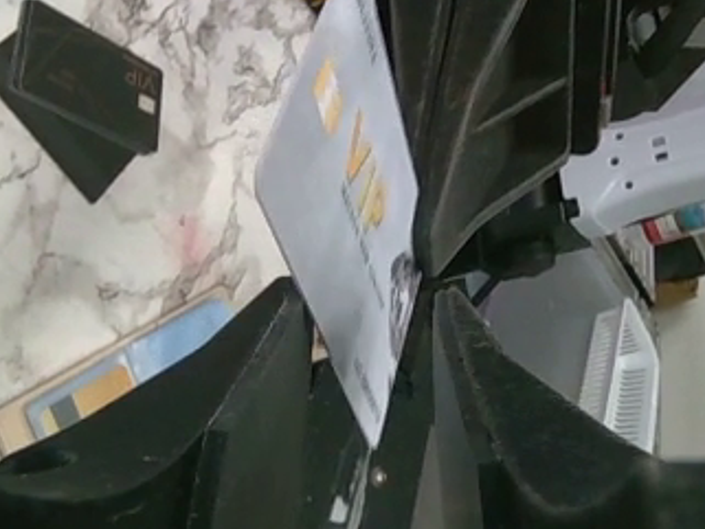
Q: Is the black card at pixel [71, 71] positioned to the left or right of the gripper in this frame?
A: With respect to the fingers, the black card at pixel [71, 71] is located on the left.
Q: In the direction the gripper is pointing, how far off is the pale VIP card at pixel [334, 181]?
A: Counting only the direction the gripper points, the pale VIP card at pixel [334, 181] is ahead of the jaw tips by 11 mm.
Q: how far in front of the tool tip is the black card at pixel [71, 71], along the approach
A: To be level with the black card at pixel [71, 71], the gripper must still advance 248 mm.
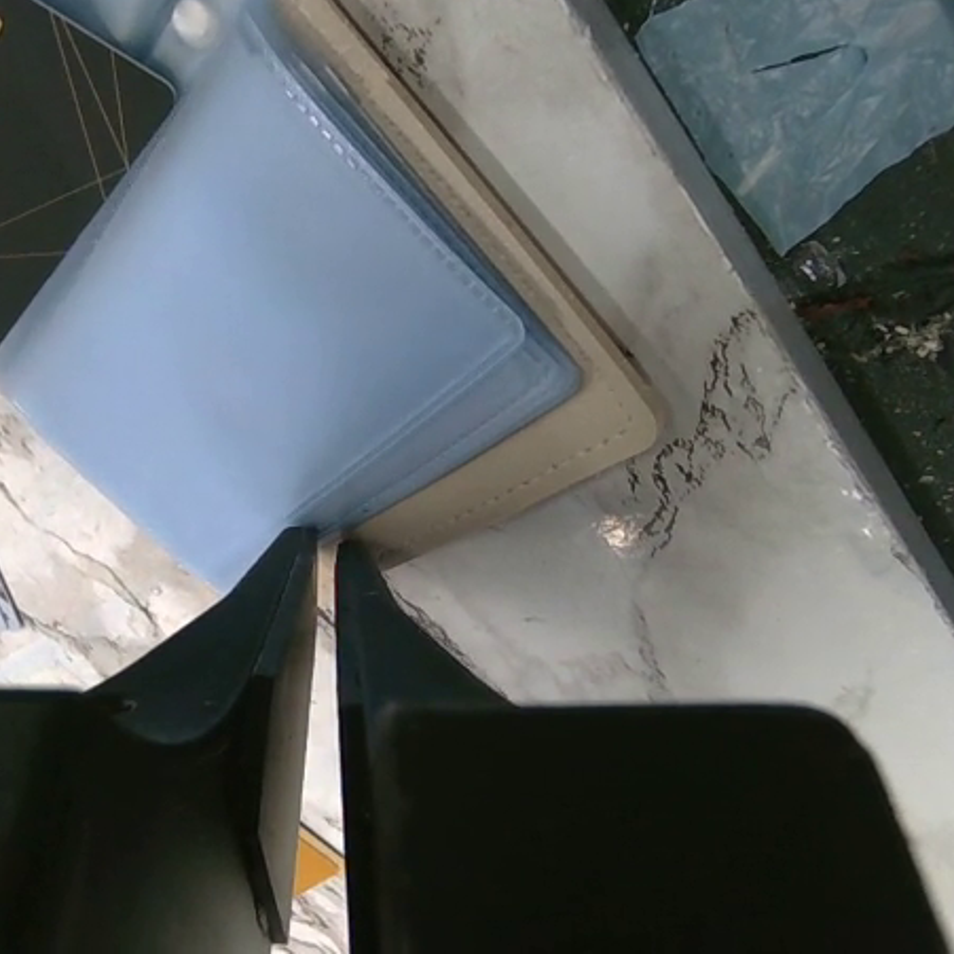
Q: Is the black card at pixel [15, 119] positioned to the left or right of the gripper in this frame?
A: With respect to the fingers, the black card at pixel [15, 119] is located on the left.
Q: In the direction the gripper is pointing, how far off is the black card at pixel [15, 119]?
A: Counting only the direction the gripper points, the black card at pixel [15, 119] is ahead of the jaw tips by 26 mm.
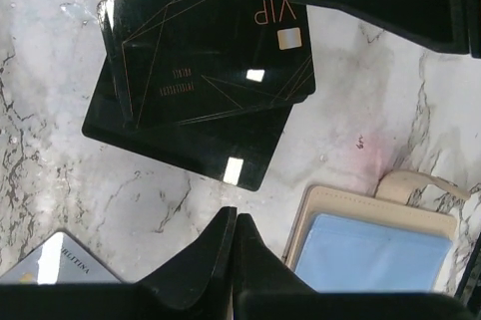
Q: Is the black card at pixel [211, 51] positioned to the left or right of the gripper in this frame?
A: With respect to the fingers, the black card at pixel [211, 51] is located on the left.
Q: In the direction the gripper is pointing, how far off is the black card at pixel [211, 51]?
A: Counting only the direction the gripper points, the black card at pixel [211, 51] is ahead of the jaw tips by 68 mm.
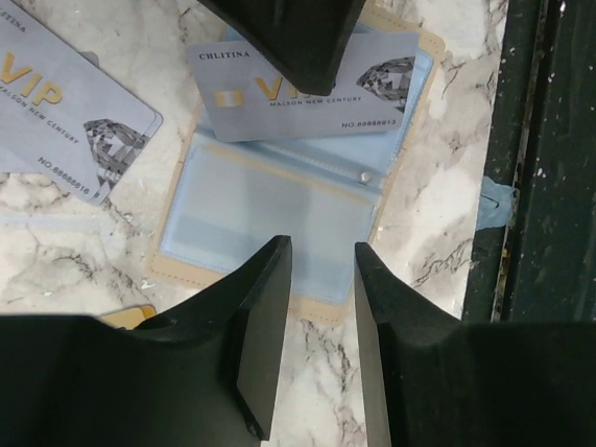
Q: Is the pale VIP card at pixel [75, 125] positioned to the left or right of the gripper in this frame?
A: With respect to the fingers, the pale VIP card at pixel [75, 125] is located on the left.
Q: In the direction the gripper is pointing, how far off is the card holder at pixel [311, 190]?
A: Counting only the direction the gripper points, the card holder at pixel [311, 190] is ahead of the jaw tips by 57 mm.
